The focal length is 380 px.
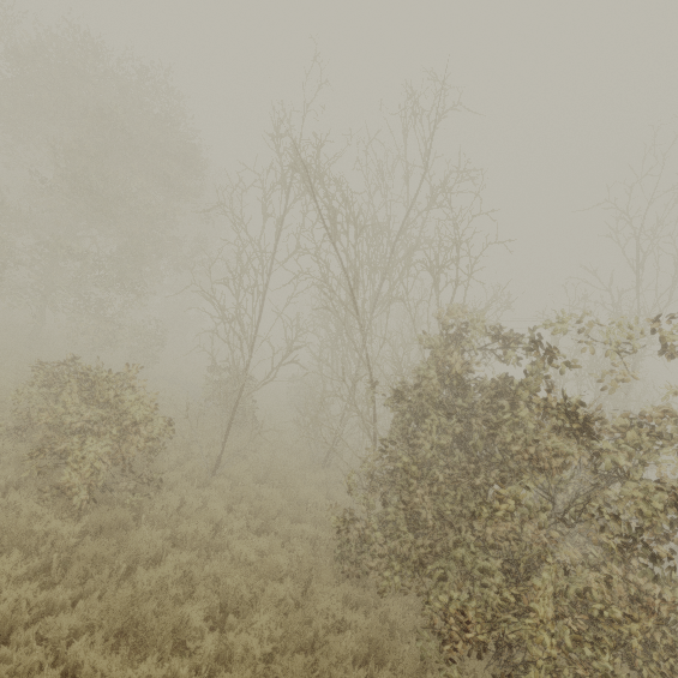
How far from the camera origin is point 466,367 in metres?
7.29

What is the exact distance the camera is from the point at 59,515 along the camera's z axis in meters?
6.39

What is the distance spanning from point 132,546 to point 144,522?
3.71 feet

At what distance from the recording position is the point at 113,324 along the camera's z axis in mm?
18732

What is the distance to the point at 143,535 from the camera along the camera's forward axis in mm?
7311

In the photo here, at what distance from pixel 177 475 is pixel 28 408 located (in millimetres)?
4067

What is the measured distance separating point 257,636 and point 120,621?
6.49 ft

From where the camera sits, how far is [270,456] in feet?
48.6

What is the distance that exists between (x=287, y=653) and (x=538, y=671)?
3.53 meters

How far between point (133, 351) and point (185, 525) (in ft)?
47.7

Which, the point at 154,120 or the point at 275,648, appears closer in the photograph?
the point at 275,648

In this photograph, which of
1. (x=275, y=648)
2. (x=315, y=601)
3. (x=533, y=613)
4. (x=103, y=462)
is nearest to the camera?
(x=533, y=613)

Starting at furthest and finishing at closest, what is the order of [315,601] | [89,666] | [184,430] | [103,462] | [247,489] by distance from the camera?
[184,430] → [247,489] → [103,462] → [315,601] → [89,666]

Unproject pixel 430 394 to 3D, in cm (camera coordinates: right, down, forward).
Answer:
(188, 114, 793)

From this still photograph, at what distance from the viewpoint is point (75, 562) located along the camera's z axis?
20.0 ft

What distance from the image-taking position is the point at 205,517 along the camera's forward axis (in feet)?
27.6

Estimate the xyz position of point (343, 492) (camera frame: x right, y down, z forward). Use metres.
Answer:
(0.18, 5.52, 13.94)

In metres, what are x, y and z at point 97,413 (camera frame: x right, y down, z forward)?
(-5.14, 1.59, 8.26)

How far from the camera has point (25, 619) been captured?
495 centimetres

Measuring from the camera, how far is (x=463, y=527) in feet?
19.9

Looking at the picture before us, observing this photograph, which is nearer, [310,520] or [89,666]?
[89,666]

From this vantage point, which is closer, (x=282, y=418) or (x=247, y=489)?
(x=247, y=489)

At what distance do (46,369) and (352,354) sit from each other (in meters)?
9.40
